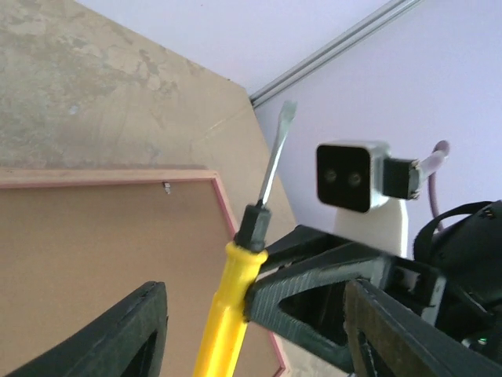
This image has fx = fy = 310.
Q1. From this vantage point, how far off is the yellow-handled screwdriver?
A) 45.9 centimeters B) 85.5 centimeters C) 24.6 centimeters D) 13.2 centimeters
A1. D

Q2. How far is the yellow-handled screwdriver laterally from where the fingertips are?
A2. Left: 0.4 centimeters

